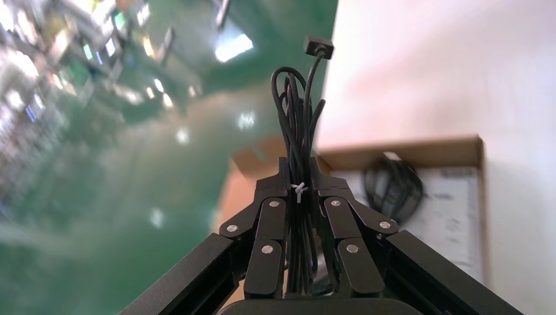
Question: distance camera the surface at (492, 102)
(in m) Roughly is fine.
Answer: 0.32 m.

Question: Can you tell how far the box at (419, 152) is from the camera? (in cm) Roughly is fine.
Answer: 32 cm.

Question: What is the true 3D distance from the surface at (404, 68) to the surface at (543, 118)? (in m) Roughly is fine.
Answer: 0.17 m.

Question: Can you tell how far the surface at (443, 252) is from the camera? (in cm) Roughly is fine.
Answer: 28 cm.

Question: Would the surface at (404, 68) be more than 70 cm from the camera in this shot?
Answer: Nope.

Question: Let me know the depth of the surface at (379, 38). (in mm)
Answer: 458 mm.

